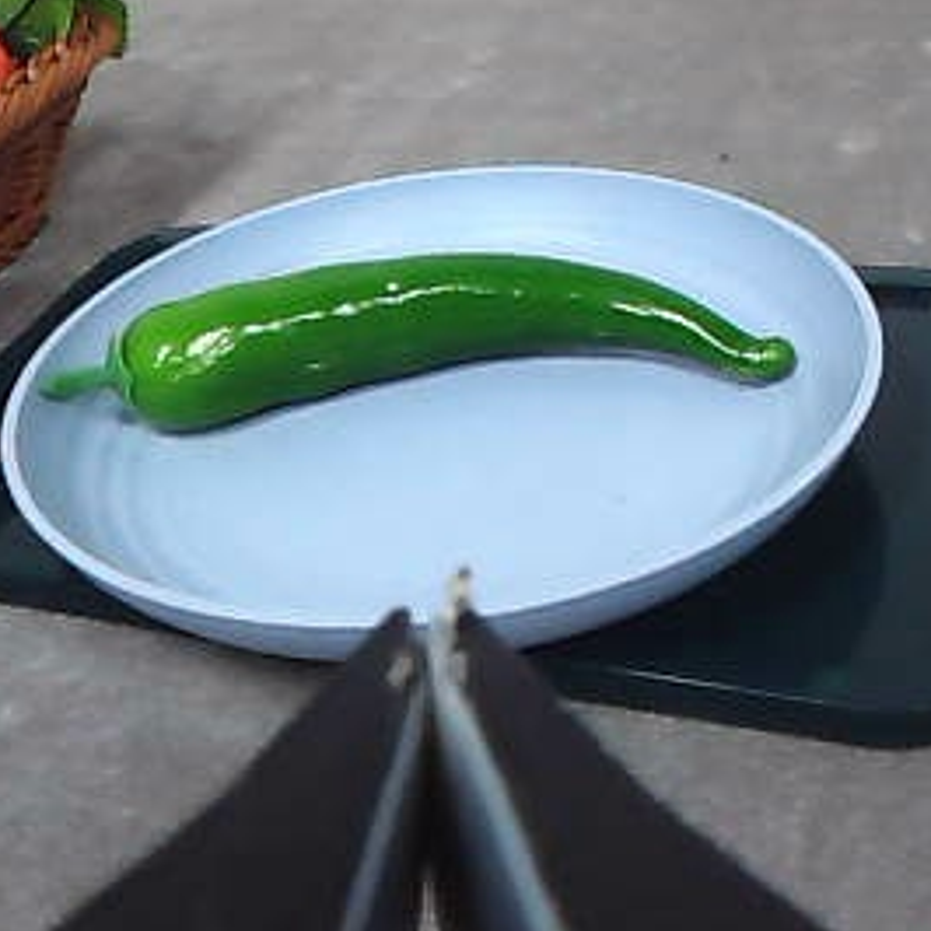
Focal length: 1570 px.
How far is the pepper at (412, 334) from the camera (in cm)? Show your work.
Actual size ≈ 14.4 cm
Edge pixels: (107, 361), (710, 308)
Size in pixels = √((710 - 107)² + (361 - 308)²) = 605 px
Distance = focal length × actual size / size in pixels = 1570 × 14.4 / 605 = 37.4 cm
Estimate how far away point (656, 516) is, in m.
0.331
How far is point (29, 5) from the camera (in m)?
0.479
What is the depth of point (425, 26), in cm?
62.7
